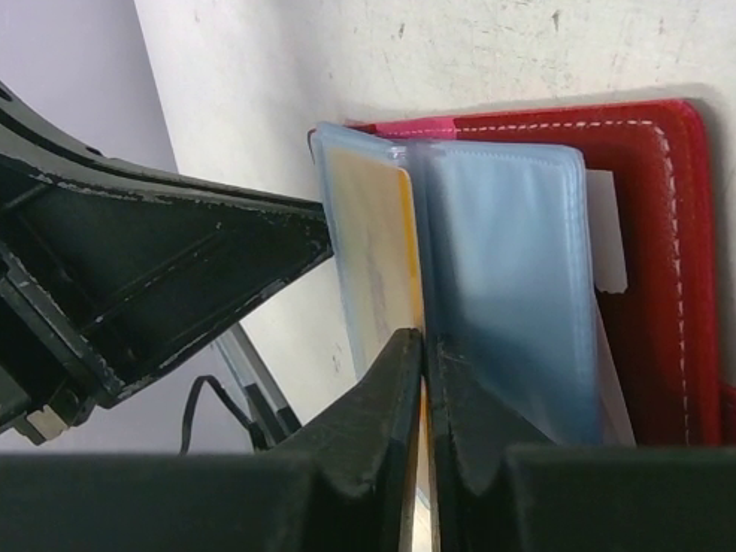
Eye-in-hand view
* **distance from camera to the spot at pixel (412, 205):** 13.7 cm
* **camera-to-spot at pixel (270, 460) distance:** 3.4 cm
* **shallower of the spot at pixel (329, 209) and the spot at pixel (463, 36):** the spot at pixel (463, 36)
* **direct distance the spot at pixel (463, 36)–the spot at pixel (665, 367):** 7.4 cm
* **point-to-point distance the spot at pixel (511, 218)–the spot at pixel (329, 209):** 8.7 cm
